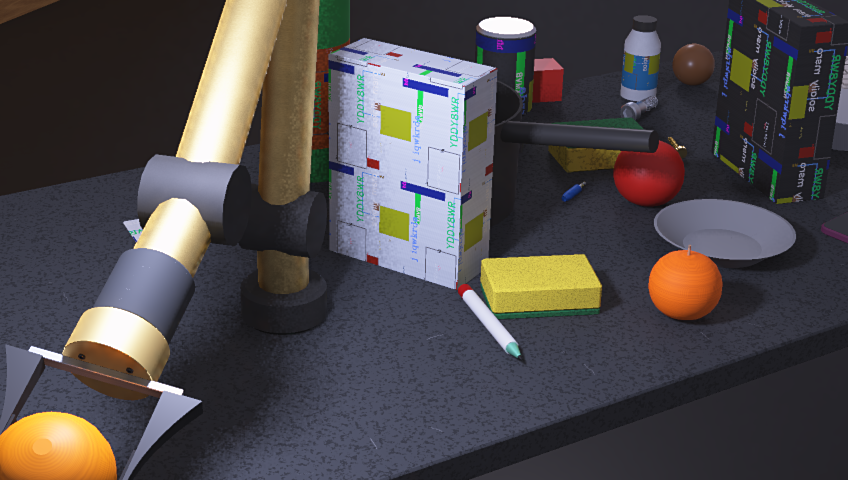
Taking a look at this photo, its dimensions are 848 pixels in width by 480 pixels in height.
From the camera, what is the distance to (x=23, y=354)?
0.973m

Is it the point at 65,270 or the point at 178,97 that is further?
the point at 178,97

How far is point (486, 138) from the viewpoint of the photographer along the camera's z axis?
138.2 cm

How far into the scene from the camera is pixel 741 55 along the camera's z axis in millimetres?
1644

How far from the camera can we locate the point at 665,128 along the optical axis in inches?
71.08

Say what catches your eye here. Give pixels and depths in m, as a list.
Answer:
- bottle (641,60): 1.865 m
- sponge (540,286): 1.355 m

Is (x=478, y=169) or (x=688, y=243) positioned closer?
(x=478, y=169)

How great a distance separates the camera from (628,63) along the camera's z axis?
6.153ft

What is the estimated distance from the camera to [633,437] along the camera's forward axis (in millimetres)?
2662

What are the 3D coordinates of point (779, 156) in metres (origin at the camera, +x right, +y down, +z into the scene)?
(0.385, -0.091, 1.591)

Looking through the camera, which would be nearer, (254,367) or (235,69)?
(235,69)

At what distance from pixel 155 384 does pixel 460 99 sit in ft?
1.545

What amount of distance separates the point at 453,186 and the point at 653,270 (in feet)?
0.660

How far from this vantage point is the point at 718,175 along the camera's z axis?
66.04 inches

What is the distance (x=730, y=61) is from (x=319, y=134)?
0.475m

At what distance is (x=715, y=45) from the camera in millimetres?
4702

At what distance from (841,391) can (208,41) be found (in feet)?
8.218

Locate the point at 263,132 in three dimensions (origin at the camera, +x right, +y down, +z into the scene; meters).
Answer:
(-0.140, -0.094, 1.283)
